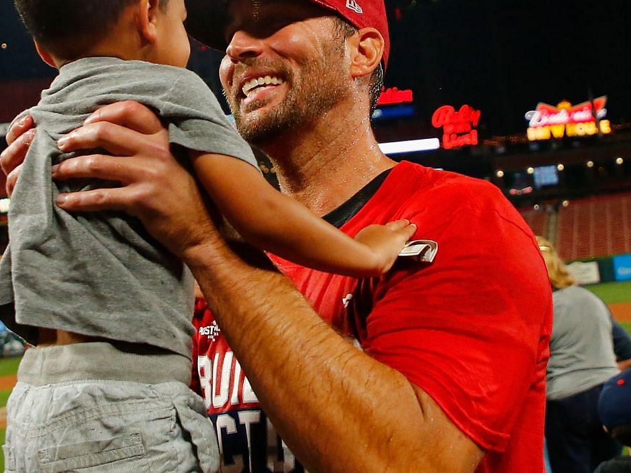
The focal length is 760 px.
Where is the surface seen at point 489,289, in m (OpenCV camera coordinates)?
(0.30, 0.09, 1.34)

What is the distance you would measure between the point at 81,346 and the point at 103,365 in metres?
0.06

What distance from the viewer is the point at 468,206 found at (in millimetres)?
1468

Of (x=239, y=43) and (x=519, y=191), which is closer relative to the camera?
(x=239, y=43)

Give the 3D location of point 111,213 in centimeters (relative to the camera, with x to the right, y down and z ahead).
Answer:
(-40, -4, 146)

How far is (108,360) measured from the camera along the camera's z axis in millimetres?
1434

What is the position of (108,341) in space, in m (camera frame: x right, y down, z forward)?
(-0.41, 0.21, 1.46)

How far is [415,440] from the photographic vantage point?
1.19m

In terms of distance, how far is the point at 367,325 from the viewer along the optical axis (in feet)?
4.79

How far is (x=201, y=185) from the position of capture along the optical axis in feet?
4.62

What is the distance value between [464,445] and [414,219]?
1.60 ft

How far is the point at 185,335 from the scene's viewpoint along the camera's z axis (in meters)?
1.55

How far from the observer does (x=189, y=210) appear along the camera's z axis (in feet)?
4.48

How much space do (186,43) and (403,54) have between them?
200 feet

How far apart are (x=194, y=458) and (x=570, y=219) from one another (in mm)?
54541

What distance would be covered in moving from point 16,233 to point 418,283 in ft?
2.65

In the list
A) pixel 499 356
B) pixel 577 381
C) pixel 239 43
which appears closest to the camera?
pixel 499 356

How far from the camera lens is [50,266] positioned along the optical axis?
1464 millimetres

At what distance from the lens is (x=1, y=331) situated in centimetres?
3918

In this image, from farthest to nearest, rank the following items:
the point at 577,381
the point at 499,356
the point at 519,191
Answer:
the point at 519,191 > the point at 577,381 > the point at 499,356

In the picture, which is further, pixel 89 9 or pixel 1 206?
pixel 1 206

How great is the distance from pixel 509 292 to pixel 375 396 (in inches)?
12.8

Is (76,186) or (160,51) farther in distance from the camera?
(160,51)
